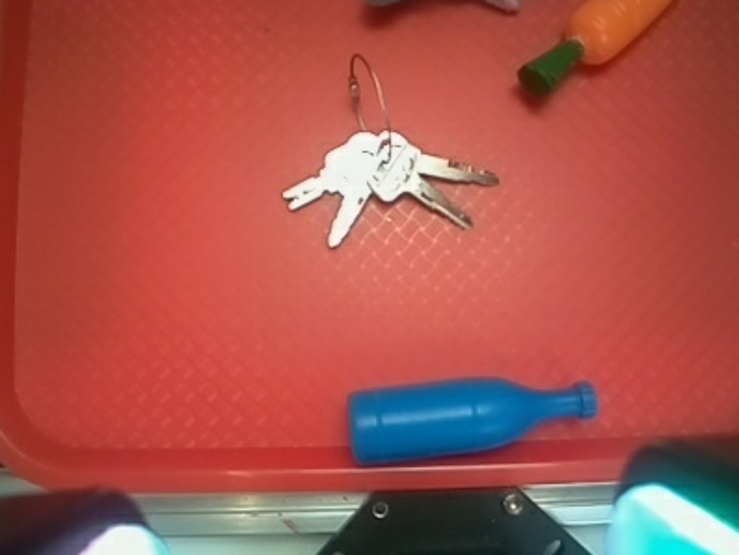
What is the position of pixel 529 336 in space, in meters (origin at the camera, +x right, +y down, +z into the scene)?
(0.076, 0.027, 0.287)

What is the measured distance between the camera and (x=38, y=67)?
31.5 cm

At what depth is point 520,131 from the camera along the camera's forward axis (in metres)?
0.301

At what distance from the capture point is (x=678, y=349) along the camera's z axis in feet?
0.934

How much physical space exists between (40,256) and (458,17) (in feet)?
0.778

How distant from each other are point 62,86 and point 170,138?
64 millimetres

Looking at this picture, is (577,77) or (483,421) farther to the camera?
(577,77)

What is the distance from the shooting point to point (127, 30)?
12.46 inches

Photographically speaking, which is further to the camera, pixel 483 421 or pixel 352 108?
pixel 352 108

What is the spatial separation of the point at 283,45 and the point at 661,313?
0.746 feet

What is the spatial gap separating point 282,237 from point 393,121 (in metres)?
0.078

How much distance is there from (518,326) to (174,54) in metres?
0.217

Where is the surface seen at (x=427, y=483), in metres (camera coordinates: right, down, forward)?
(0.026, 0.093, 0.271)

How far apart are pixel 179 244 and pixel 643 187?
0.227 m

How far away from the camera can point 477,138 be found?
30.1 centimetres

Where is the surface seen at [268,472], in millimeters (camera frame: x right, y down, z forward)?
(-45, 87, 273)

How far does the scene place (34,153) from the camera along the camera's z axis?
1.009ft

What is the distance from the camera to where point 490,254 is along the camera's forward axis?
293 mm

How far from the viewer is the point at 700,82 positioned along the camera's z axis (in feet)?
0.994

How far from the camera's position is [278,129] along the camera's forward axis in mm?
305
